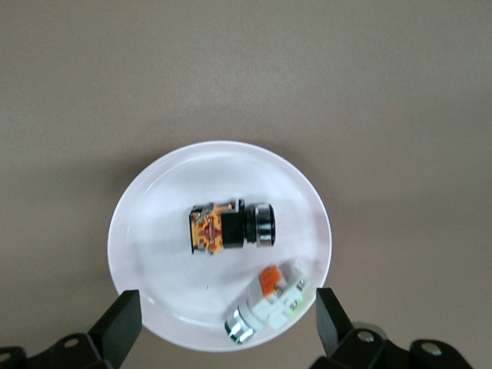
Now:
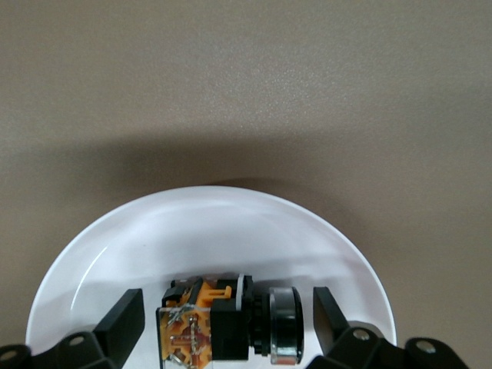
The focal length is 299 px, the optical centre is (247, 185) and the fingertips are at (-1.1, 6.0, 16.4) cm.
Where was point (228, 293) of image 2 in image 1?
[230, 207]
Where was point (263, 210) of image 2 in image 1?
[250, 157]
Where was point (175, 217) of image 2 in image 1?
[196, 163]
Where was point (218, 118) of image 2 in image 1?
[220, 102]
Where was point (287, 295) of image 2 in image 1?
[265, 207]
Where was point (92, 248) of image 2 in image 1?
[145, 185]
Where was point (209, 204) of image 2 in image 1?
[217, 155]
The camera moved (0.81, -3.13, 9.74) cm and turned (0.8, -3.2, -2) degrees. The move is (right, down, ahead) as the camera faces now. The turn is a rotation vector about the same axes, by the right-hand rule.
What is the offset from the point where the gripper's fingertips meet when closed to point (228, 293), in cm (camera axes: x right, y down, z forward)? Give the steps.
Match in image 1: (230, 207)
Lens distortion: small
Without the rotation = (230, 207) rotated by (-0.8, 3.2, 2) degrees = (246, 211)
Shift in y = 211 − 293 = -82 px
Pixels from centre = 211 − 185 = 26 px
Depth = (focal length × move down − pixels from centre × move ahead) / shift = (299 × (-3.13) − 26 × 9.74) / (-82) = (-935.87 − 253.24) / (-82) = -1189.11 / (-82) = 14.5 cm
Right of the camera = (x − centre x) × depth / focal length = (228 − 247) × 14.5 / 299 = -0.9 cm
Down from the camera = (y − centre y) × depth / focal length = (293 − 185) × 14.5 / 299 = 5.2 cm
From the fingertips = (right, down, depth) − fingertips = (-0.9, 5.2, 14.5) − (-1.1, 6.0, 16.4) = (0.2, -0.8, -1.9) cm
Between the fingers? yes
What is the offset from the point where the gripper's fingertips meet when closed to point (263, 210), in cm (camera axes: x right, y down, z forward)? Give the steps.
Match in image 1: (250, 157)
Lens distortion: small
Without the rotation = (250, 157) rotated by (-0.8, 3.2, 2) degrees = (268, 162)
Shift in y = 162 − 210 = -48 px
Pixels from centre = 162 − 185 = -23 px
Depth = (focal length × move down − pixels from centre × move ahead) / shift = (299 × (-3.13) − (-23) × 9.74) / (-48) = (-935.87 − (-224.02)) / (-48) = -711.85 / (-48) = 14.8 cm
Right of the camera = (x − centre x) × depth / focal length = (263 − 247) × 14.8 / 299 = 0.8 cm
Down from the camera = (y − centre y) × depth / focal length = (210 − 185) × 14.8 / 299 = 1.2 cm
From the fingertips = (right, down, depth) − fingertips = (0.8, 1.2, 14.8) − (-1.1, 6.0, 16.4) = (1.9, -4.8, -1.6) cm
Between the fingers? no
